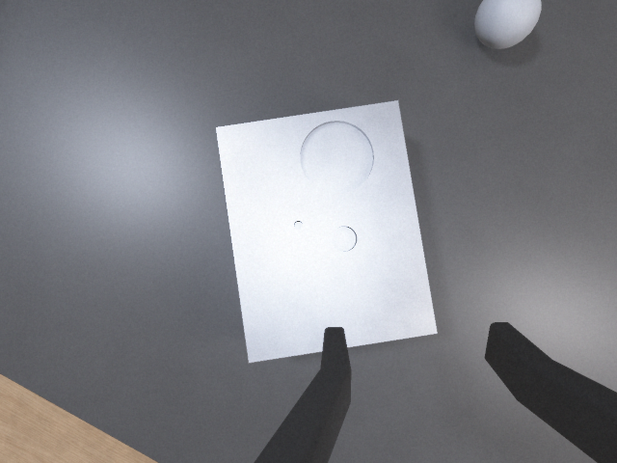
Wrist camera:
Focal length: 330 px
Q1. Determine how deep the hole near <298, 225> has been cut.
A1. 0.7 cm

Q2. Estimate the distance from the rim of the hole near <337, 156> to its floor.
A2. 0.3 cm

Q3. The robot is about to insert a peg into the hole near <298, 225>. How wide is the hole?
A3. 0.5 cm

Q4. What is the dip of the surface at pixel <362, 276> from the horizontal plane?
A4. 0 degrees

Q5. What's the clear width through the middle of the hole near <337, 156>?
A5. 4.4 cm

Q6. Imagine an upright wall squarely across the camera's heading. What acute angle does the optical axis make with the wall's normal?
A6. 87 degrees

